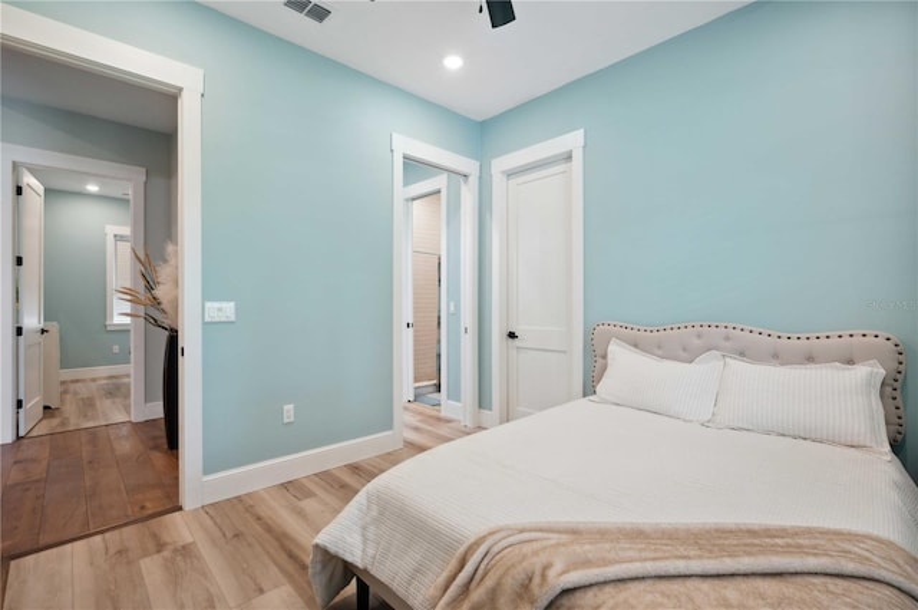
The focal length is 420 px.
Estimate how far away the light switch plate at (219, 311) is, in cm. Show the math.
Endpoints: (203, 311), (235, 311)
Actual size ≈ 18.5 cm
Size in pixels = 235 - 203 = 32 px
Distance from the camera = focal length × actual size / size in pixels = 420 × 18.5 / 32 = 242.8 cm
